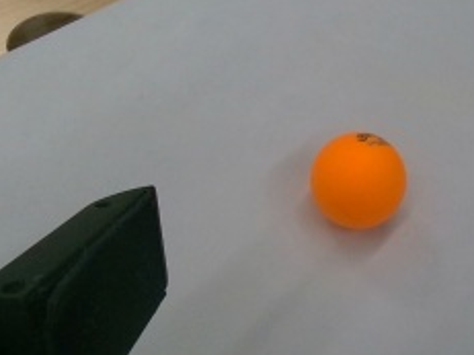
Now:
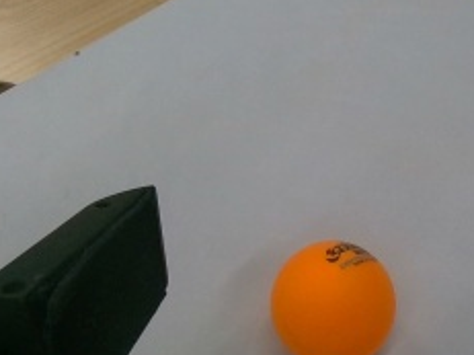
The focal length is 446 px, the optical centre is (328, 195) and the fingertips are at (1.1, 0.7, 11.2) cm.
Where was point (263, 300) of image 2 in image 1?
[303, 180]
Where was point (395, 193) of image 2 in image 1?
[404, 116]
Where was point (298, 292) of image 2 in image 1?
[335, 163]
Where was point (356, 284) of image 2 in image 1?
[377, 158]
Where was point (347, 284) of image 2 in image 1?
[372, 158]
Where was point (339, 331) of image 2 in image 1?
[364, 193]
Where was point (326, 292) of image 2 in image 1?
[355, 164]
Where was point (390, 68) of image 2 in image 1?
[401, 23]
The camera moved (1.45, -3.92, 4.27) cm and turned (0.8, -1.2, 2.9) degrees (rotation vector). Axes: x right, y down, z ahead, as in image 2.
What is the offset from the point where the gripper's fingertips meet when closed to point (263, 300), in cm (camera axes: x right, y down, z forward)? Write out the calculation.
Match in image 1: (303, 180)
Lens distortion: small
Corrected for the turn = (303, 180) rotated by (-0.8, 1.2, -2.9) degrees = (312, 187)
Shift in y = 187 - 300 = -113 px
Pixels from centre = 187 - 195 = -8 px
Depth = (focal length * move down - pixels from centre * move ahead) / shift = (446 * (-3.92) - (-8) * 4.27) / (-113) = (-1748.32 - (-34.16)) / (-113) = -1714.16 / (-113) = 15.2 cm
Right of the camera = (x - centre x) * depth / focal length = (263 - 328) * 15.2 / 446 = -2.2 cm
Down from the camera = (y - centre y) * depth / focal length = (300 - 195) * 15.2 / 446 = 3.6 cm
From the fingertips = (right, down, depth) - fingertips = (-2.2, 3.6, 15.2) - (1.1, 0.7, 11.2) = (-3.3, 2.9, 4.0) cm
Would the fingertips close on that exact spot? no
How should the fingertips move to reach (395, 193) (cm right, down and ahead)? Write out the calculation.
Match in image 1: (404, 116)
Lens distortion: small
Corrected for the turn = (404, 116) rotated by (-0.8, 1.2, -2.9) degrees = (409, 118)
Shift in y = 118 - 193 = -75 px
Pixels from centre = 118 - 195 = -77 px
Depth = (focal length * move down - pixels from centre * move ahead) / shift = (446 * (-3.92) - (-77) * 4.27) / (-75) = (-1748.32 - (-328.79)) / (-75) = -1419.53 / (-75) = 18.9 cm
Right of the camera = (x - centre x) * depth / focal length = (395 - 328) * 18.9 / 446 = 2.8 cm
Down from the camera = (y - centre y) * depth / focal length = (193 - 195) * 18.9 / 446 = -0.1 cm
From the fingertips = (right, down, depth) - fingertips = (2.8, -0.1, 18.9) - (1.1, 0.7, 11.2) = (1.7, -0.8, 7.7) cm
Would the fingertips close on that exact spot? no
